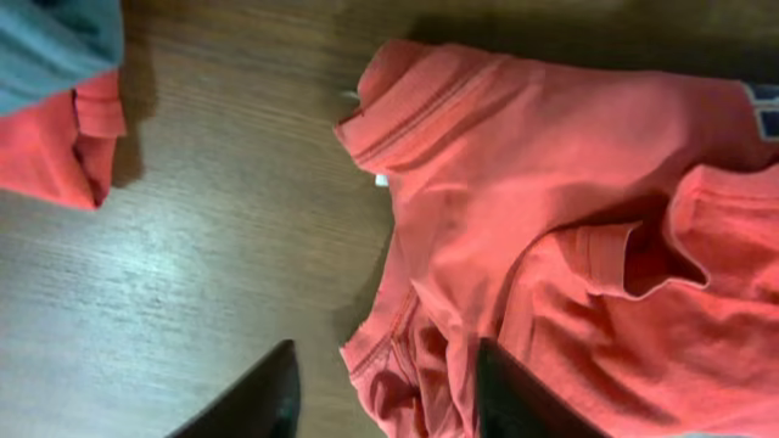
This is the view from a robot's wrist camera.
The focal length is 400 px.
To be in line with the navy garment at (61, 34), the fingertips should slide 7 centimetres to the left.
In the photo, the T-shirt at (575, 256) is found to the right of the gripper.
